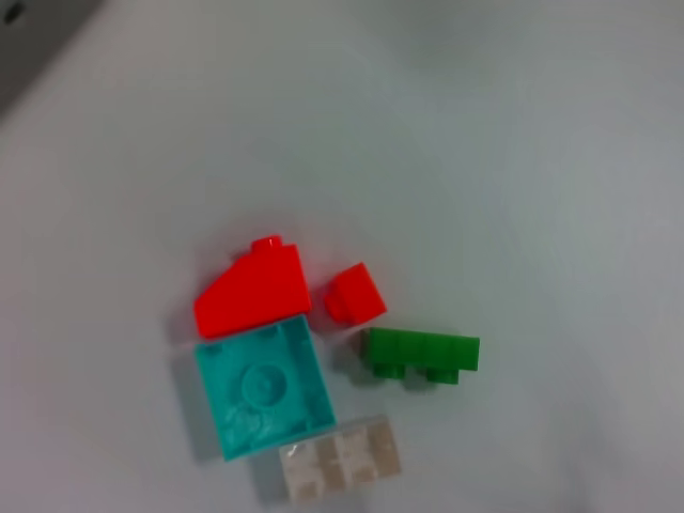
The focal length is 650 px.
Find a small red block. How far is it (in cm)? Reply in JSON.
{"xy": [355, 294], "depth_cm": 18.4}
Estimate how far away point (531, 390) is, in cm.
19.9
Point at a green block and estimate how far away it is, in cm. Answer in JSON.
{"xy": [422, 355], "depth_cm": 18.4}
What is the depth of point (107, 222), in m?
0.19
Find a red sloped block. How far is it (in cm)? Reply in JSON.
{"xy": [253, 290], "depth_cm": 18.1}
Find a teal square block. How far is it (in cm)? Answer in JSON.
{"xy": [263, 389], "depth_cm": 18.2}
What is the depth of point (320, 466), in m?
0.18
